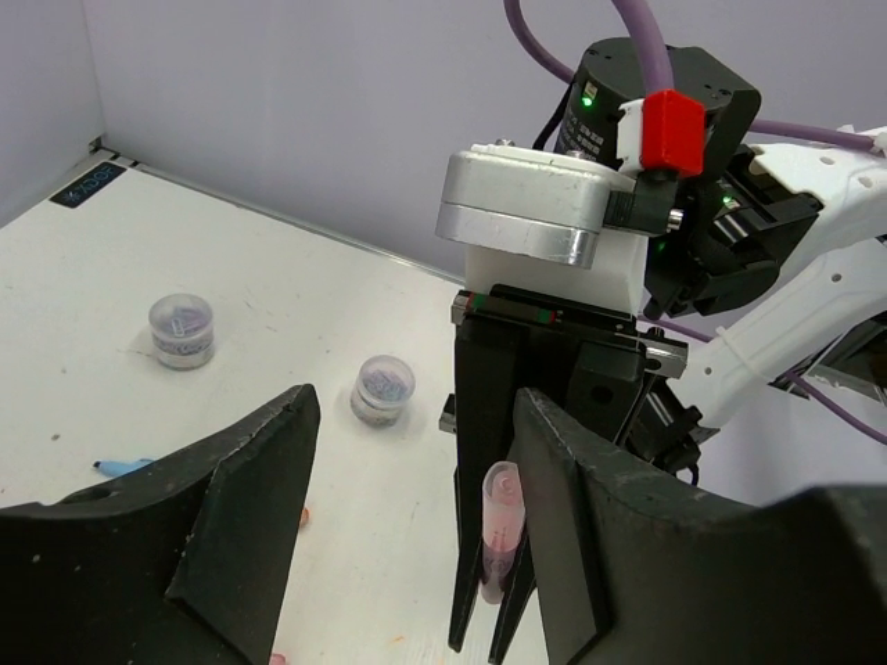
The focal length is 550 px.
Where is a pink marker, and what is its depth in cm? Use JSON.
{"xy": [503, 498], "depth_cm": 15.0}
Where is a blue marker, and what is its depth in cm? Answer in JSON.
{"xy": [100, 464], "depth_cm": 46.3}
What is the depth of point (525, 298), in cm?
18.5
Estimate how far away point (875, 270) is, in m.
0.39
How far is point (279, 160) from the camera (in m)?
0.75
